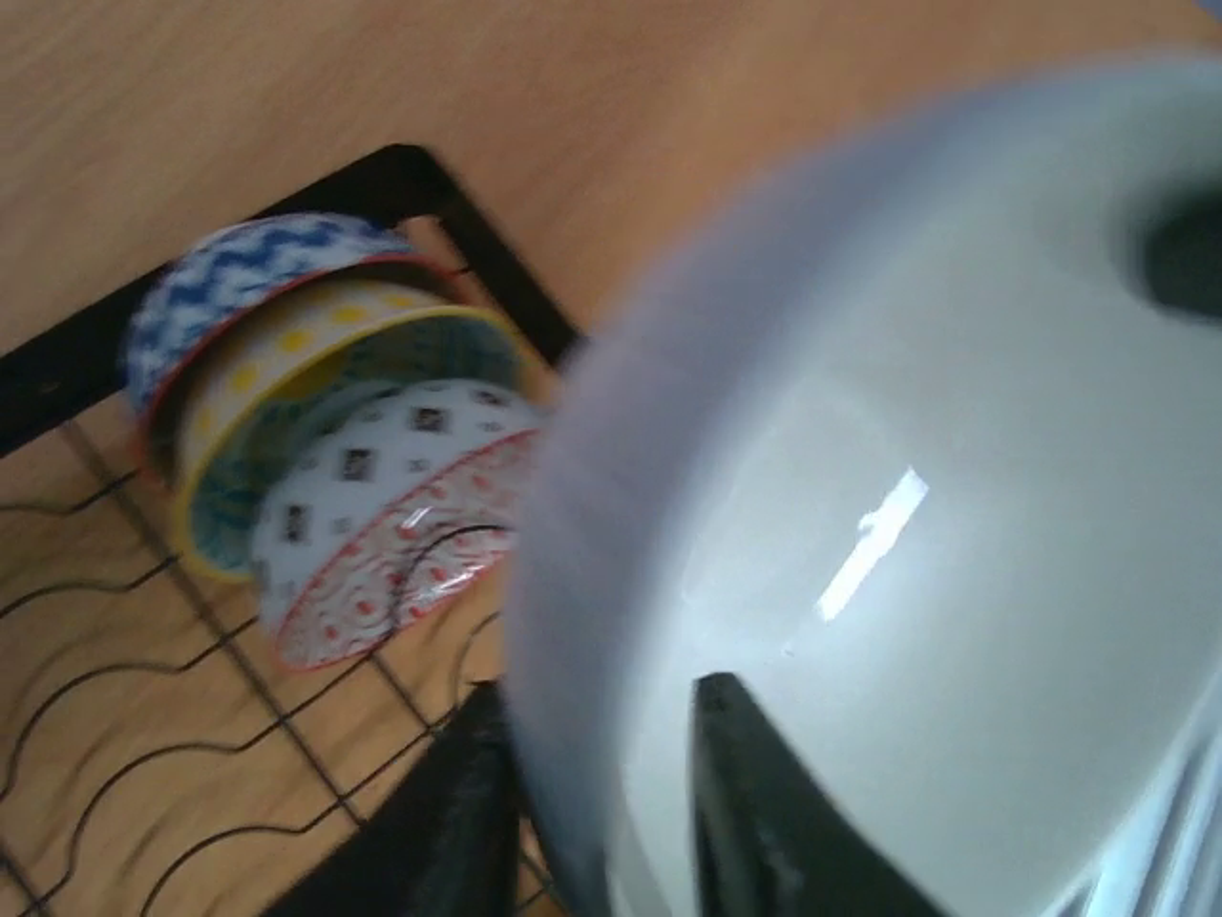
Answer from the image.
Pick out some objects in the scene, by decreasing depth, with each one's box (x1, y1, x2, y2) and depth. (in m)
- black wire dish rack: [0, 145, 939, 917]; 0.273 m
- blue white patterned bowl: [122, 214, 460, 480]; 0.201 m
- yellow patterned bowl: [172, 279, 525, 583]; 0.195 m

